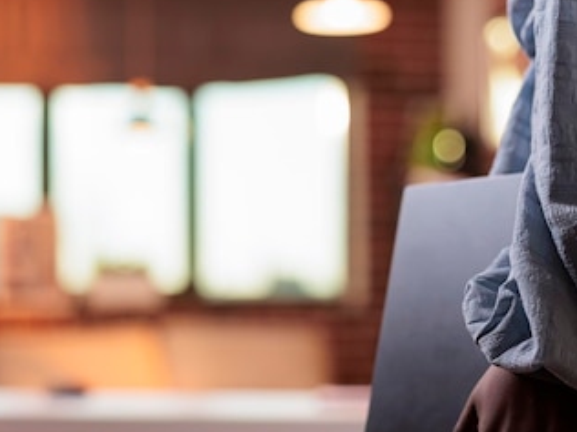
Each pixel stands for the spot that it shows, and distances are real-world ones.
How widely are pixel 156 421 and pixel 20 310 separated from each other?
3852 mm

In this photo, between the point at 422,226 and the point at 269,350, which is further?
the point at 269,350

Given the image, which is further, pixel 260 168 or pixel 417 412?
pixel 260 168

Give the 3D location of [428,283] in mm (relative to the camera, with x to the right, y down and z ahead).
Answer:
(101, 49, 1218)

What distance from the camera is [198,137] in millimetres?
7999

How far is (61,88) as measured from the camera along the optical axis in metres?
7.88

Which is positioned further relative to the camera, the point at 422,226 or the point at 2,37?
the point at 2,37

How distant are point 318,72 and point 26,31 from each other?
138cm

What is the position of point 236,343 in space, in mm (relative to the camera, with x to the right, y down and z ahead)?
(-232, 570, 7484)

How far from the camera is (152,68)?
7.87m

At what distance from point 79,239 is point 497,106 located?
2.10m

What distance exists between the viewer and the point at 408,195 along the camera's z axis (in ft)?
4.14

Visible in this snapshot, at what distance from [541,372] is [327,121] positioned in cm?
705

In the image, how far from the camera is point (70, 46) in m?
7.76

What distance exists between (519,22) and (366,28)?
15.6 feet

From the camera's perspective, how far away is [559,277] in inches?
41.2

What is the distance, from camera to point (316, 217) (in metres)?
8.08

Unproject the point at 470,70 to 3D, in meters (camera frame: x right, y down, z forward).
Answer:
(0.86, -0.69, 7.99)

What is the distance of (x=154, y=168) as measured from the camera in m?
7.96

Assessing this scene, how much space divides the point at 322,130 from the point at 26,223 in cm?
160

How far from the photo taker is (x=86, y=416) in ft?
13.4
